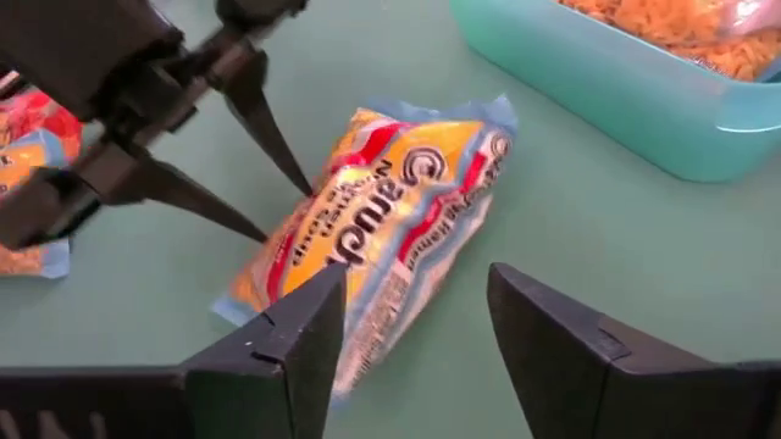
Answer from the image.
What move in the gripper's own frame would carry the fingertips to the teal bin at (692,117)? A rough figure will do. right by 90 millimetres, up by 42 millimetres and forward by 40 millimetres
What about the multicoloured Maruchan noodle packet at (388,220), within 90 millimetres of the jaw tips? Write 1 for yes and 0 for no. 1
